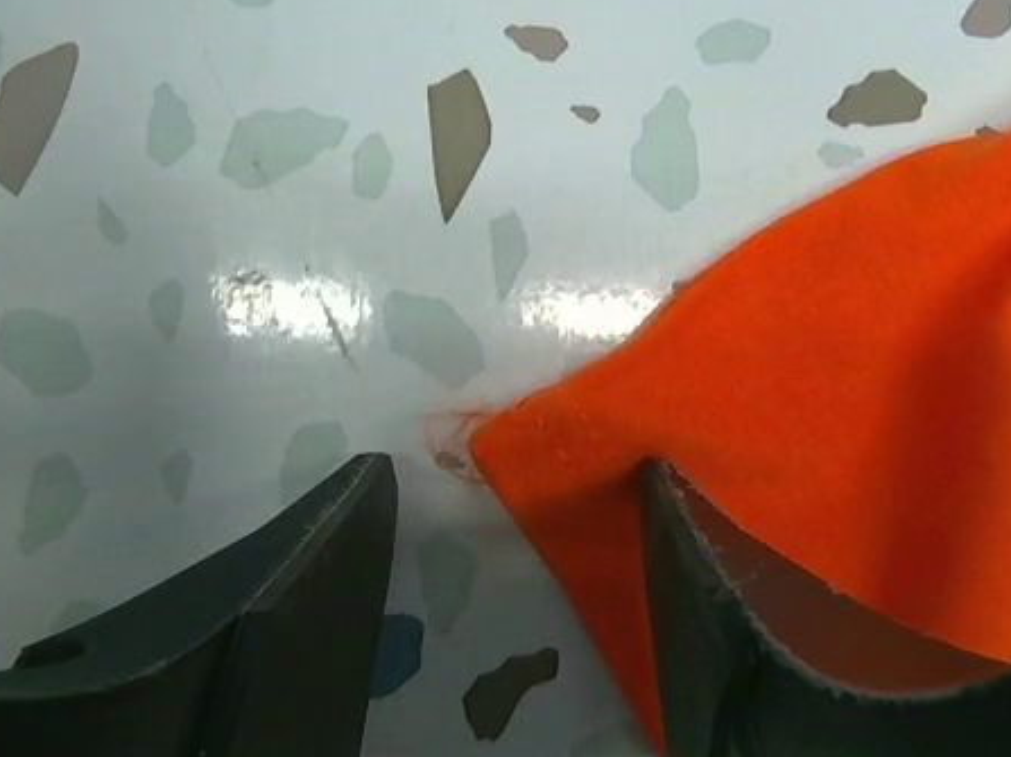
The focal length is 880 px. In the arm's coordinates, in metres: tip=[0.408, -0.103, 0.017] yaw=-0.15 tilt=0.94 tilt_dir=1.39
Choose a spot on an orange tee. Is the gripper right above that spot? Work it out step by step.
Orange tee: at (973, 383)
Going straight down, the gripper lands at: (515, 476)
Offset right in the picture ≈ 0.079 m
Offset up in the picture ≈ 0.017 m
Picture right, in the arm's axes = (cos(yaw), sin(yaw)) = (cos(-0.15), sin(-0.15)) = (0.989, -0.149)
Picture up, in the arm's axes = (-sin(yaw), cos(yaw)) = (0.149, 0.989)
Move = offset right · picture right + offset up · picture up = 0.079 · (0.989, -0.149) + 0.017 · (0.149, 0.989) = (0.081, 0.005) m
New position = tip + move = (0.408, -0.103) + (0.081, 0.005) = (0.489, -0.098) m
Distance to move = √(0.081² + 0.005²) = 0.081 m
Lined up (within 0.02 m)? 0.081 ≥ 0.02, so no
